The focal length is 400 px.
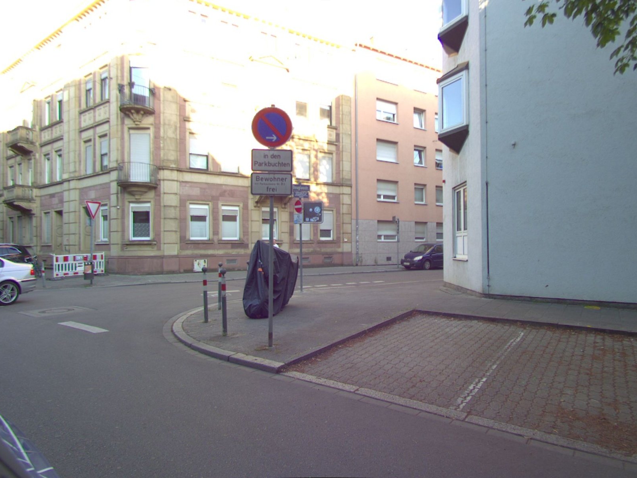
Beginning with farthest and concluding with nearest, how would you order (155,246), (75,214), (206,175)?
1. (75,214)
2. (206,175)
3. (155,246)

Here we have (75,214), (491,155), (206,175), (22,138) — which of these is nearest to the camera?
(491,155)

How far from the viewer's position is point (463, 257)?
11.3m

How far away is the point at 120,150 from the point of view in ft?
64.9

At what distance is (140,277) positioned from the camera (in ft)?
63.0

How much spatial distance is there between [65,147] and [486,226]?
23.7 m

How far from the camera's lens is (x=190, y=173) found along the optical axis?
67.3 ft

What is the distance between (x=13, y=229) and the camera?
28234 millimetres

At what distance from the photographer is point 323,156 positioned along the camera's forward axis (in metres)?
25.0

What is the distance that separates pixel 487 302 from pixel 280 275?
4.73m

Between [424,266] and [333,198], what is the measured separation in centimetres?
695

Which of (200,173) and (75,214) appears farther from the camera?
(75,214)

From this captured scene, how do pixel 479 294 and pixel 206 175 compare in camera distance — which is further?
pixel 206 175

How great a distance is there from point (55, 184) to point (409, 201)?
74.2ft

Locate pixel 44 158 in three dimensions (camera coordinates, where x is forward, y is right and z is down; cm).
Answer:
(2549, -1727, -494)

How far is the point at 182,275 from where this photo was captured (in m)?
19.9

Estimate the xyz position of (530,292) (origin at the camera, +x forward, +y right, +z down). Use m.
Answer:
(8.91, 4.82, 1.18)

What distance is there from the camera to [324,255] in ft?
80.6

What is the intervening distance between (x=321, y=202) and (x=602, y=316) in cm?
761

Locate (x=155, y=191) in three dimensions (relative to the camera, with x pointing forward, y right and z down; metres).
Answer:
(19.64, -7.96, -2.29)

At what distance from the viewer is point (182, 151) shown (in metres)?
20.4

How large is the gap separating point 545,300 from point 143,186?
17.2 meters
